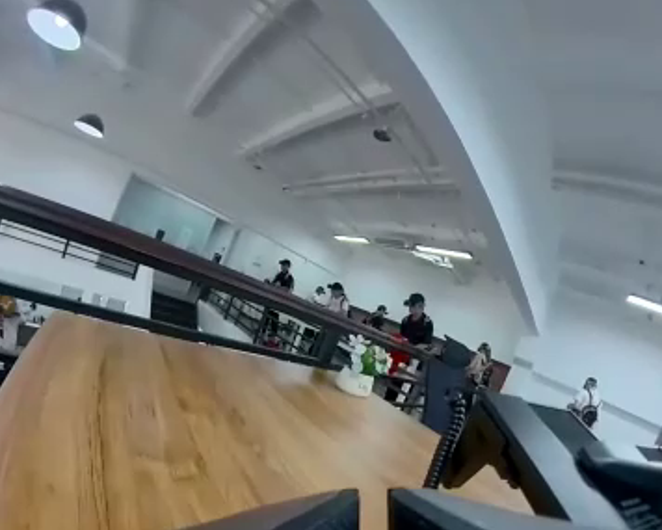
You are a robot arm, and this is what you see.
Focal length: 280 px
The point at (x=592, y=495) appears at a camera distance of 0.09 metres.
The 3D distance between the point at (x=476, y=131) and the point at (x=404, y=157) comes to 2.80 metres.
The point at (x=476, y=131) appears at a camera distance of 1.70 metres.
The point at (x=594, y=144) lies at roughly 2.29 metres from the camera.
